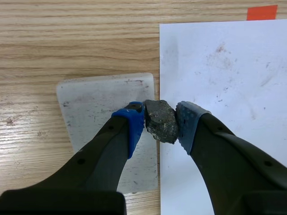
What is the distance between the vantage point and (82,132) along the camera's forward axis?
11.9cm

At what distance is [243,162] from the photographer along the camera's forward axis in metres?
0.077

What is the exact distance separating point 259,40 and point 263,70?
0.074ft

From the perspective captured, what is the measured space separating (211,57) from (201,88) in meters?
0.023

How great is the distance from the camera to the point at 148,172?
14.1 cm

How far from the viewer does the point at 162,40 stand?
0.113 m

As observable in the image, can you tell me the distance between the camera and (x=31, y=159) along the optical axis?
14.0cm

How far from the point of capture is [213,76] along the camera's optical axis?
127 mm

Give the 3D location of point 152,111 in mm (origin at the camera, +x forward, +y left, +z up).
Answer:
(125, -5, -1)

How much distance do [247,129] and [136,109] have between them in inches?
3.95

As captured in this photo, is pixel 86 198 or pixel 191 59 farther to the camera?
pixel 191 59

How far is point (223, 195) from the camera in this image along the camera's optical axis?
0.091 m

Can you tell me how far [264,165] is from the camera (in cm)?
7.2

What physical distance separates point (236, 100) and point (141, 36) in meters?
0.088

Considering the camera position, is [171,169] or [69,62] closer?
[69,62]

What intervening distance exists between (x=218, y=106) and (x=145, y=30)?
7.9 centimetres

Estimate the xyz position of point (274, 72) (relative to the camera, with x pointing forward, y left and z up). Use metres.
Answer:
(0.131, -0.097, 0.029)

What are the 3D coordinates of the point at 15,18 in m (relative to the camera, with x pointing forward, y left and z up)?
(0.101, 0.075, 0.053)

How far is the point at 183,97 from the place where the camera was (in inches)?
5.16

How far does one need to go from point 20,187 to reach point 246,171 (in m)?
0.174

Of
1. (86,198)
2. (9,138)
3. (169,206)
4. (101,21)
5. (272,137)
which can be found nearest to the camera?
(86,198)

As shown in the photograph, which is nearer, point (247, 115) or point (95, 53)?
point (95, 53)

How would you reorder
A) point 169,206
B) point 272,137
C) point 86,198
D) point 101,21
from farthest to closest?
1. point 169,206
2. point 272,137
3. point 101,21
4. point 86,198
